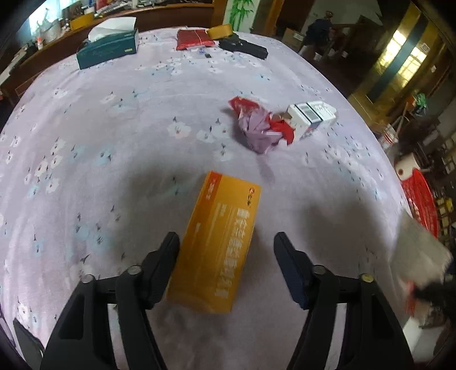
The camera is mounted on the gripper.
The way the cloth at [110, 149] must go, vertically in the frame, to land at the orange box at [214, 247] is down.
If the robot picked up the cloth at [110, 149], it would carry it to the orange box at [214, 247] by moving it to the right in the frame.
